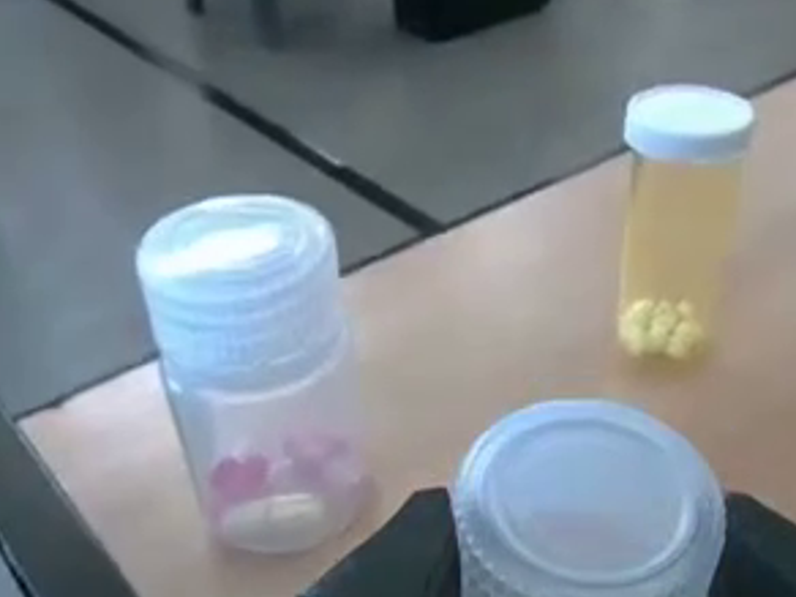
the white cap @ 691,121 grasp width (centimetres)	2.6
